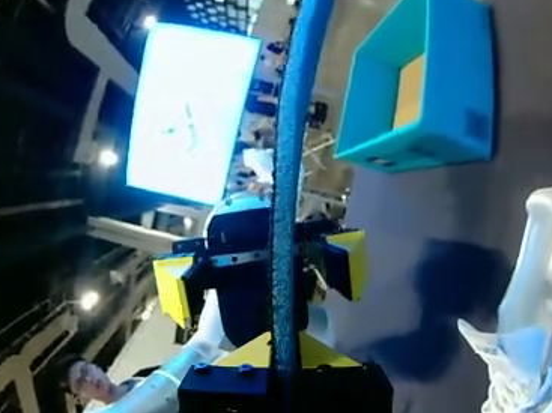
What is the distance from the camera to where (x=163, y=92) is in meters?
1.629

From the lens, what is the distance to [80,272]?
545.8 cm

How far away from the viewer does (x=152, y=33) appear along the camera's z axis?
1471 mm

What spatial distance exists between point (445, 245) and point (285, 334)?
0.472m

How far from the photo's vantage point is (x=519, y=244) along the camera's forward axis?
0.310 m

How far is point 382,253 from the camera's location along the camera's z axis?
2.235 feet

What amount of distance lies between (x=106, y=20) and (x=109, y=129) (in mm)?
2191

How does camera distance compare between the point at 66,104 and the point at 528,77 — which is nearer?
the point at 528,77

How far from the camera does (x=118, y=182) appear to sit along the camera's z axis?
602.7cm

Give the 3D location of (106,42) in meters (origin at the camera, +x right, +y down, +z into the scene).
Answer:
(-3.170, -3.060, 4.705)

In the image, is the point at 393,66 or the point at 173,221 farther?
the point at 173,221

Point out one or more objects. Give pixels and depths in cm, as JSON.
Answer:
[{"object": "blue insole", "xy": [289, 149], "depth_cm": 7.8}, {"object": "sneaker", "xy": [537, 316], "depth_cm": 21.6}]

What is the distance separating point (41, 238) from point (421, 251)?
5854 mm

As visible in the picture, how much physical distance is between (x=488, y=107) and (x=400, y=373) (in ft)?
1.565

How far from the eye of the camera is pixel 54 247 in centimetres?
476.9

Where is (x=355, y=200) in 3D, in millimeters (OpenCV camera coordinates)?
(235, -19, 917)

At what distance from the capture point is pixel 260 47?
1.572 meters

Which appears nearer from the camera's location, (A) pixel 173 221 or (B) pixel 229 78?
(B) pixel 229 78
